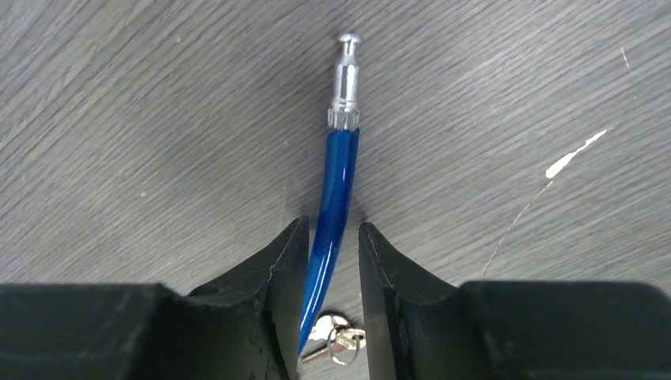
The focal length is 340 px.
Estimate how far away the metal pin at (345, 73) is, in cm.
12.0
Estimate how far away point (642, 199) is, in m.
0.142
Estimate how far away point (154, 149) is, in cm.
14.3
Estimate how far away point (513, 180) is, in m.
0.141
